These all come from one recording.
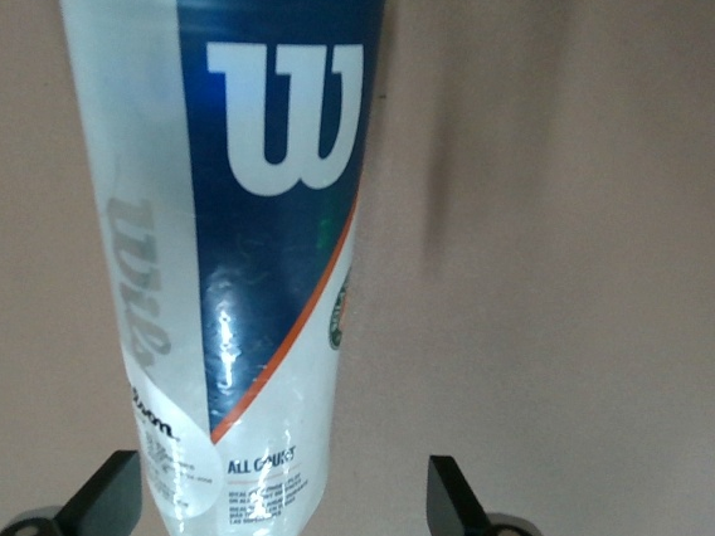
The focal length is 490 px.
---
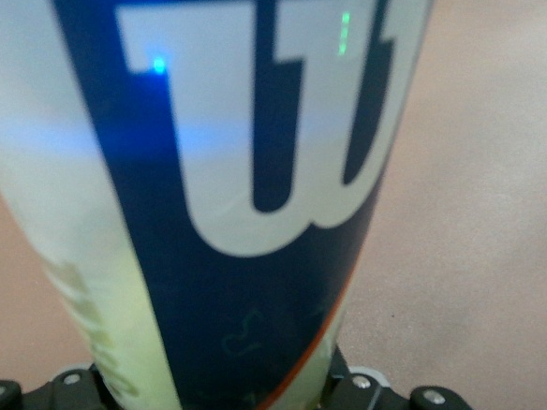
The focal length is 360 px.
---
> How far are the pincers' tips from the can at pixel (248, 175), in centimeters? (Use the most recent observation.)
~12.4 cm
